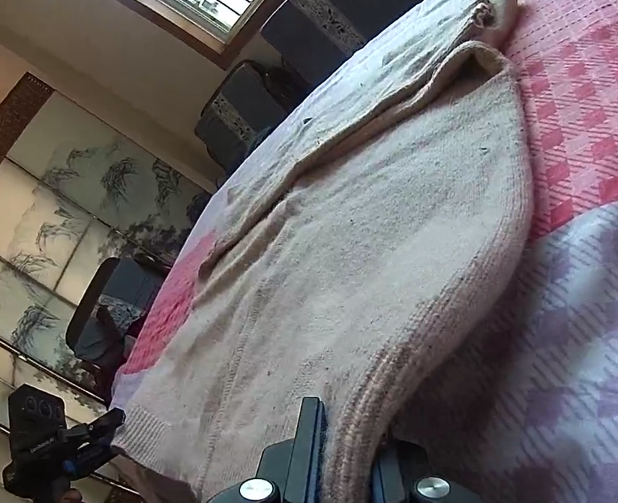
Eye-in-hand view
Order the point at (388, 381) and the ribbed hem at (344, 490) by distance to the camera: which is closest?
ribbed hem at (344, 490)

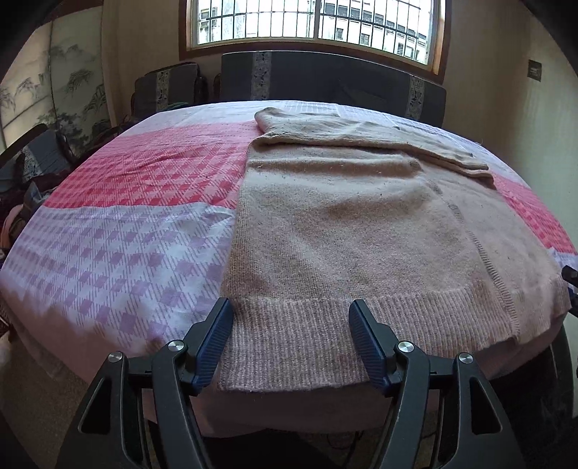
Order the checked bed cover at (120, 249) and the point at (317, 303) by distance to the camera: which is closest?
point at (317, 303)

